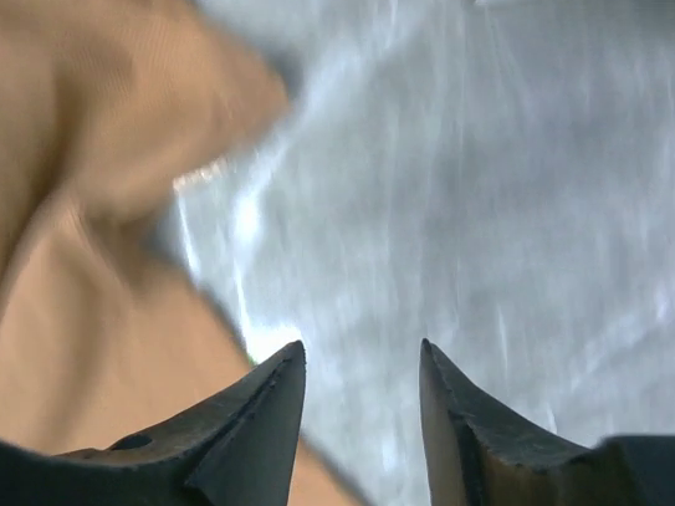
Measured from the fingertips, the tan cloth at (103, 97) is 145 millimeters away.
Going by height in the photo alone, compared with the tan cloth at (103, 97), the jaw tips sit lower.
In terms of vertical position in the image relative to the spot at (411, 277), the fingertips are further down.
